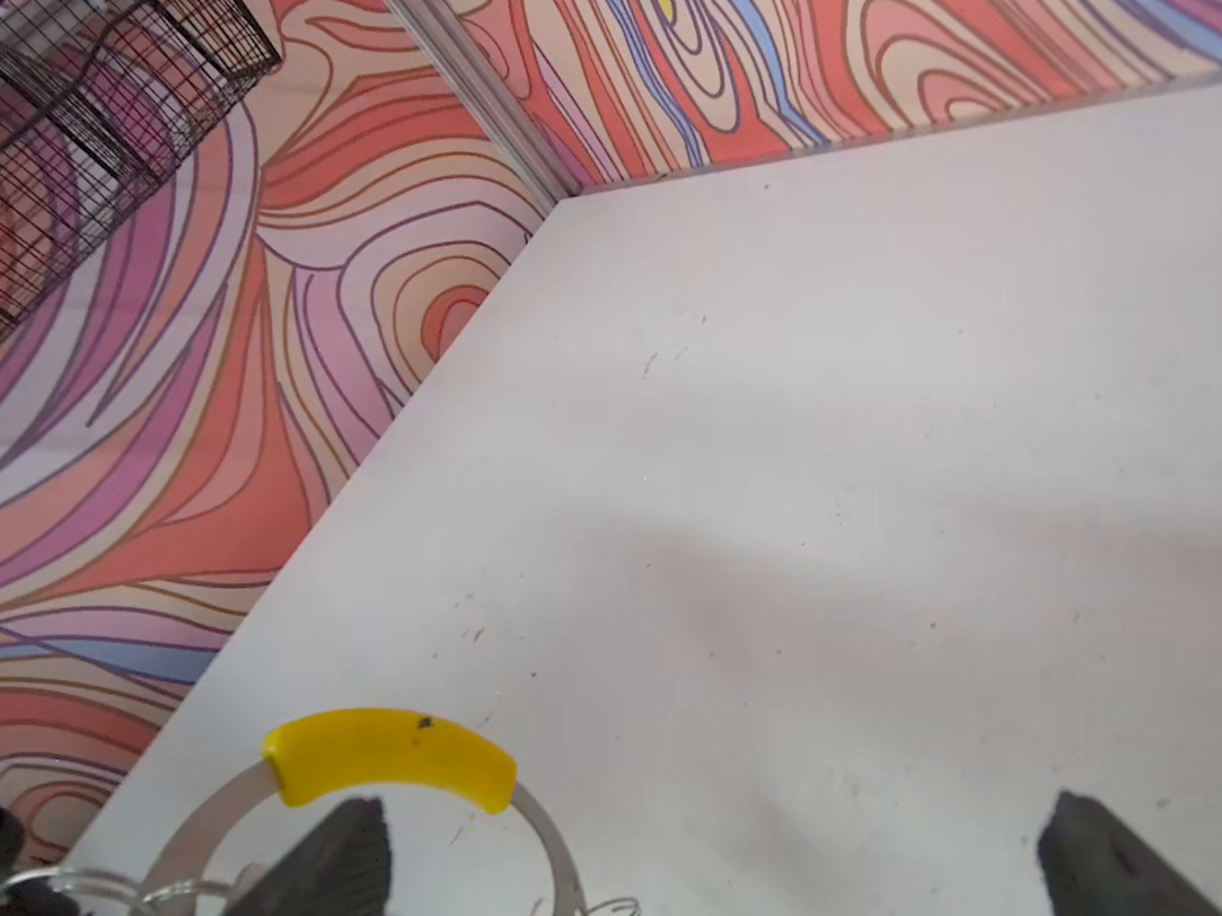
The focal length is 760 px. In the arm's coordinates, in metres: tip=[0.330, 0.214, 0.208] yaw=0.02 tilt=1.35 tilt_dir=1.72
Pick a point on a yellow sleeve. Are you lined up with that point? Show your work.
Yellow sleeve: pixel (387, 756)
Where the gripper would land if lowered vertically: below the image
Offset right in the image ~ -0.108 m
Offset up in the image ~ 0.049 m
Image right, in the arm's axes = (cos(yaw), sin(yaw)) = (cos(0.02), sin(0.02)) = (1.000, 0.020)
Image up, in the arm's axes = (-sin(yaw), cos(yaw)) = (-0.020, 1.000)
Move = offset right * image right + offset up * image up = -0.108 * (1.000, 0.020) + 0.049 * (-0.020, 1.000) = (-0.109, 0.047) m
Target = tip + move = (0.330, 0.214) + (-0.109, 0.047) = (0.221, 0.261) m
Distance to move = sqrt((-0.109)**2 + 0.047**2) = 0.119 m
Lined up (within 0.02 m)? 0.119 >= 0.02, so no
